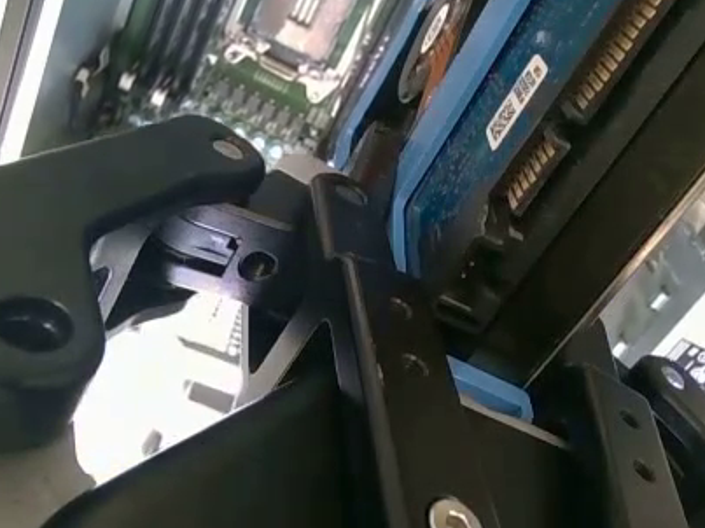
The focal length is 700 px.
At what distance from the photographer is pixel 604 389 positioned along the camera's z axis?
0.332 feet

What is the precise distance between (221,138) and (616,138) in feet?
0.201

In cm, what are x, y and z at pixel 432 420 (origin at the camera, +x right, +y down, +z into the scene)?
(0.9, 1.7, 7.8)

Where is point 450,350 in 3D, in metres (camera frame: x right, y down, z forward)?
(0.016, 0.014, 0.110)

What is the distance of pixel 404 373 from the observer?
0.082 m

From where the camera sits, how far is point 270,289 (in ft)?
0.371

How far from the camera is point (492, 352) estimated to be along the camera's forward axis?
0.109 meters

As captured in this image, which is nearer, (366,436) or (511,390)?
(366,436)

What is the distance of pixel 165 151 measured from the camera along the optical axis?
4.05 inches

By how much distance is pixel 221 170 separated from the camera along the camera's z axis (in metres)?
0.104

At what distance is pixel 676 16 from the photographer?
0.265 feet

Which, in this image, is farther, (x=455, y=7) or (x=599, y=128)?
(x=455, y=7)

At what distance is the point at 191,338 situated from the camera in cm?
38.3

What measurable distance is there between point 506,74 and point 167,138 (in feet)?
0.176

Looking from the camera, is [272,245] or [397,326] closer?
[397,326]

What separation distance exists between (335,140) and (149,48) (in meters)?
0.130

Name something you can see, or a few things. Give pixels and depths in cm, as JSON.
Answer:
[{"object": "disk", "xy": [560, 100], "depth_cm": 9.2}]

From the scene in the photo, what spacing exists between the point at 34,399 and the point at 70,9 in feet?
0.991
